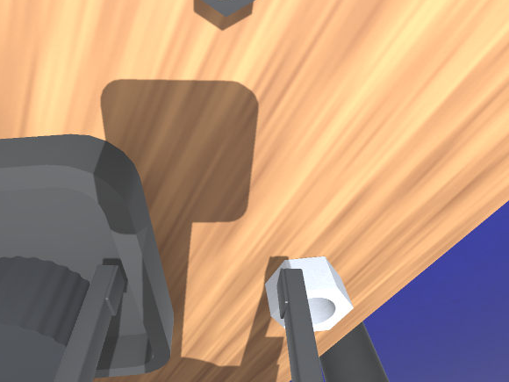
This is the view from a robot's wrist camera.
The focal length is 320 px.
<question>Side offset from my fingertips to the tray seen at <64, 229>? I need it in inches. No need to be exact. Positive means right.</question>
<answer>-2</answer>
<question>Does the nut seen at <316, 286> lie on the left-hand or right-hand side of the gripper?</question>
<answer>right</answer>
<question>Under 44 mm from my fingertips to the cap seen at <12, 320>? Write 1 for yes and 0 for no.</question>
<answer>0</answer>
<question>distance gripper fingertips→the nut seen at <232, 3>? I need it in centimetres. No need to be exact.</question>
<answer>10</answer>
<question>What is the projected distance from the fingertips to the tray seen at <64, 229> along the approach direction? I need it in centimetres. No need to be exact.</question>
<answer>1</answer>
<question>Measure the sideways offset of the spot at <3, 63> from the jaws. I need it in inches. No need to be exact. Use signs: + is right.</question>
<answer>-2</answer>
